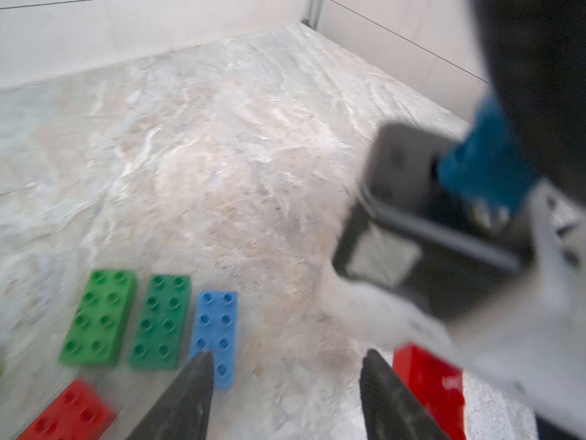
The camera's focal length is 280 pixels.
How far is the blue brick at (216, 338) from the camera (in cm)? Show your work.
True size: about 3.1 cm
Edge pixels: (191, 336), (235, 340)
Apparent size = sqrt((235 - 191)^2 + (340 - 336)^2) = 44 px
Depth = focal length * true size / apparent size = 280 * 3.1 / 44 = 19.7 cm
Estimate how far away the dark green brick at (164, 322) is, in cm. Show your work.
True size: about 3.2 cm
Edge pixels: (139, 318), (183, 326)
Apparent size = sqrt((183 - 139)^2 + (326 - 318)^2) = 45 px
Depth = focal length * true size / apparent size = 280 * 3.2 / 45 = 19.9 cm
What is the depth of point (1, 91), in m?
0.35
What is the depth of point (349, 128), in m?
0.43
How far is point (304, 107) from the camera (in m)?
0.44
